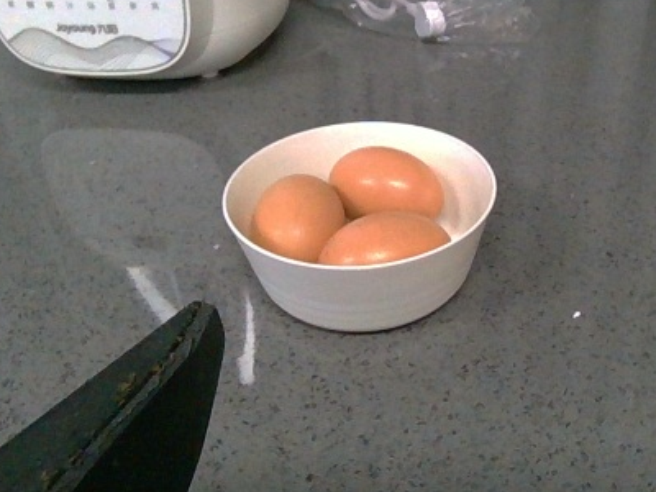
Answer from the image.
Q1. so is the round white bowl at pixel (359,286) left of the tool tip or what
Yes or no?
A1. Yes.

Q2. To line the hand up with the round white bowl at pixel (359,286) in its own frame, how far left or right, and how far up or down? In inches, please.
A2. Left 1.2 in / down 3.4 in.

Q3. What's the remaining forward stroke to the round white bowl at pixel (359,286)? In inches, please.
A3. Approx. 4.4 in.

